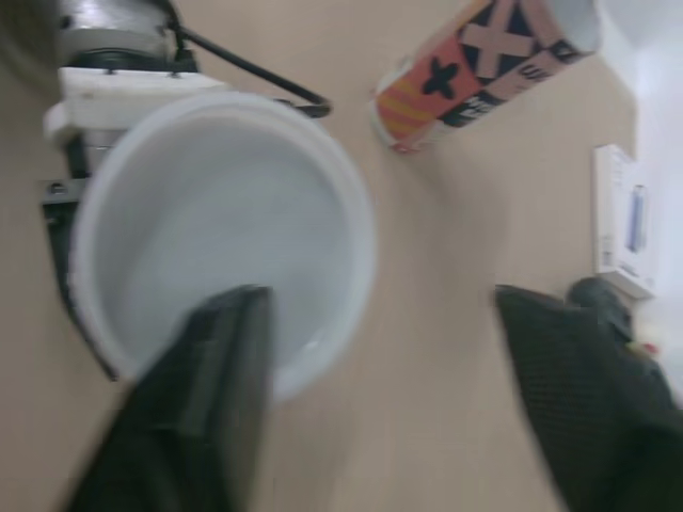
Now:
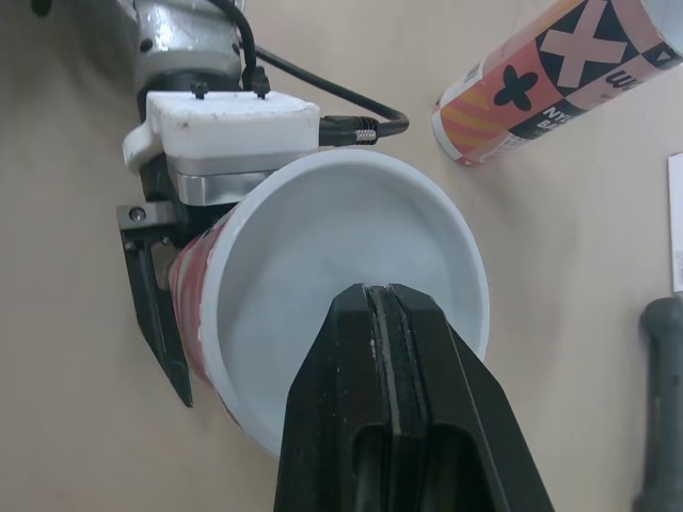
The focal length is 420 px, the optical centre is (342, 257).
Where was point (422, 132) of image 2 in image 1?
[358, 119]
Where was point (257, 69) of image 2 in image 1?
[184, 52]
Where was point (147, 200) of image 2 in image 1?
[72, 177]
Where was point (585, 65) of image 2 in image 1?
[500, 58]
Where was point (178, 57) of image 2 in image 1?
[99, 35]
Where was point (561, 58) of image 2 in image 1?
[479, 50]
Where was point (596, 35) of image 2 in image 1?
[507, 30]
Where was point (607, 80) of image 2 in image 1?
[520, 72]
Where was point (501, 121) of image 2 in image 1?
[429, 109]
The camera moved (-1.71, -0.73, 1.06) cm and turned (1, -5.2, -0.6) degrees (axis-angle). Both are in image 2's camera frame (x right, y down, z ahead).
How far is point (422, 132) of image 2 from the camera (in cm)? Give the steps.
In image 1: (358, 119)
Lens distortion: small
With the camera's turn undone = (358, 119) rotated by (-1, 5.2, 0.6) degrees = (398, 126)
Shift in x = 398 − 422 = -24 px
Pixels from centre = 398 − 342 = 56 px
Depth = (focal length × move right − pixels from centre × move ahead) / shift = (420 × (-1.71) − 56 × 1.06) / (-24) = (-718.2 − 59.36) / (-24) = -777.56 / (-24) = 32.4 cm
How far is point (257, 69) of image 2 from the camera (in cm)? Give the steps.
In image 1: (184, 52)
Lens distortion: small
With the camera's turn undone = (184, 52) rotated by (-1, 5.2, 0.6) degrees = (229, 65)
Shift in x = 229 − 257 = -28 px
Pixels from centre = 229 − 342 = -113 px
Depth = (focal length × move right − pixels from centre × move ahead) / shift = (420 × (-1.71) − (-113) × 1.06) / (-28) = (-718.2 − (-119.78)) / (-28) = -598.42 / (-28) = 21.4 cm
